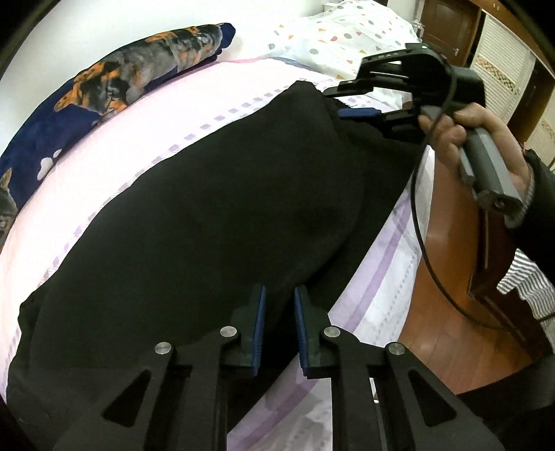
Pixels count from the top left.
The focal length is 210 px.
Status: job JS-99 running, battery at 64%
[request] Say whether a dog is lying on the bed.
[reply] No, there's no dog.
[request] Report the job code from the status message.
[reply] JS-99
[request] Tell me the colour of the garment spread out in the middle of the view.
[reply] The garment is black.
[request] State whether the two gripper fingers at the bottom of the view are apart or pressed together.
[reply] They are apart.
[request] From where the camera stands, is pixel (336, 196) or pixel (97, 181) closer? Tell me briefly.
[reply] Going with pixel (336, 196).
